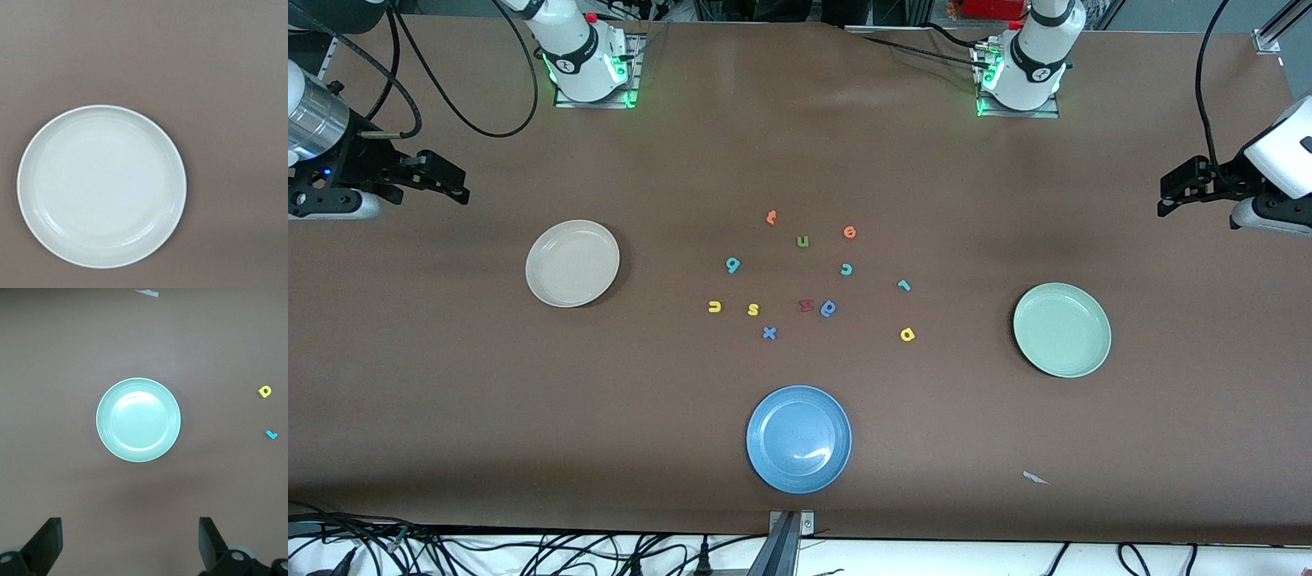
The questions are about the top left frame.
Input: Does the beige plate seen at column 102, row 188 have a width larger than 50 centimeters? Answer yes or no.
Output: No.
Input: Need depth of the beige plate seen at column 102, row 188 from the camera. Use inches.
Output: 21.9 inches.
